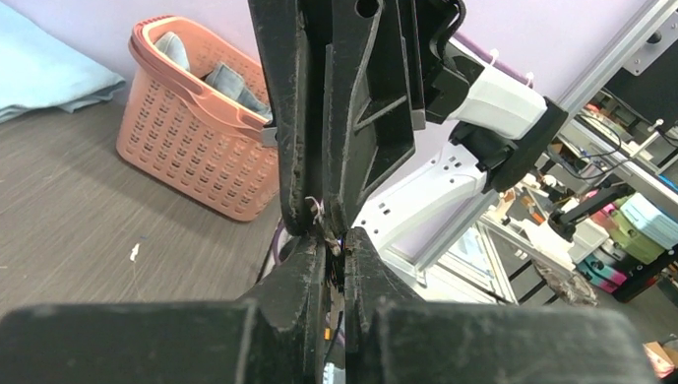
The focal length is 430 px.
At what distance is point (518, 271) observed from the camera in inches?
75.62

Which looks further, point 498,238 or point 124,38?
point 498,238

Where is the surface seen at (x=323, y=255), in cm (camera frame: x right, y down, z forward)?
(-0.4, 1.7, 11.3)

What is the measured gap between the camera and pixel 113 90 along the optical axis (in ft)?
2.328

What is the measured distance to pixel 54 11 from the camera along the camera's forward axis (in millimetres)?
694

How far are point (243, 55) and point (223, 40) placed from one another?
38mm

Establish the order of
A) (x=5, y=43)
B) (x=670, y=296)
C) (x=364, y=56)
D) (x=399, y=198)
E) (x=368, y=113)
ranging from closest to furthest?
(x=364, y=56) → (x=368, y=113) → (x=399, y=198) → (x=5, y=43) → (x=670, y=296)

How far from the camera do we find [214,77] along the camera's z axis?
657 millimetres

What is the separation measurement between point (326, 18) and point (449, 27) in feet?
0.487

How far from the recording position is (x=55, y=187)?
0.517m

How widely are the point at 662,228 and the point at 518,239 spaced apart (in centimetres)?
376.6

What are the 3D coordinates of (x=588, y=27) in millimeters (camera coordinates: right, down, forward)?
(383, -253, 641)

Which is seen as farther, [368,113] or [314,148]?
[368,113]

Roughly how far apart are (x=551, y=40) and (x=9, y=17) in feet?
2.823

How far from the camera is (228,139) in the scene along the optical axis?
0.568 meters

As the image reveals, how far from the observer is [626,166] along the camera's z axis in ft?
2.703

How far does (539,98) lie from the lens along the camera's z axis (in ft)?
1.482

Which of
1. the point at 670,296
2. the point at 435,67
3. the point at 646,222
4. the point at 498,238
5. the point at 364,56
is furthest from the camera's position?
the point at 670,296

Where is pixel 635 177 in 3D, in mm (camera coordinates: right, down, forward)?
(585, -28, 831)

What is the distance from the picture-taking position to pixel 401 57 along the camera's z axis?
17.2cm

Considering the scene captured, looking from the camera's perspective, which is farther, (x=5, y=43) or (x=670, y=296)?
(x=670, y=296)

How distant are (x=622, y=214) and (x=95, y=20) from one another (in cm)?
476.2

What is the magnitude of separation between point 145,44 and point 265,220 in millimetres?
316
